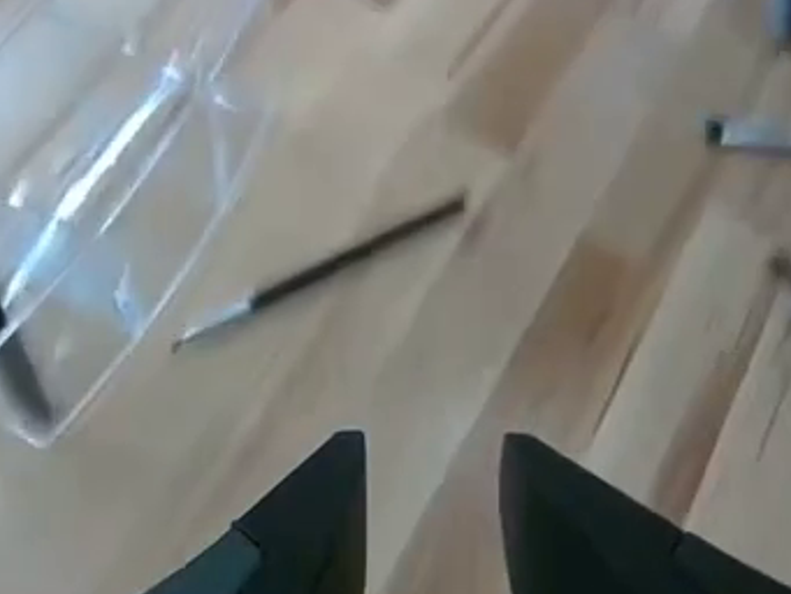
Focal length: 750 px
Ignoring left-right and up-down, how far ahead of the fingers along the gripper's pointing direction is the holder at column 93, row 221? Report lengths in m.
0.217 meters.

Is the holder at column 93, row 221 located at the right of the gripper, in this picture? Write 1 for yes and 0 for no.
0

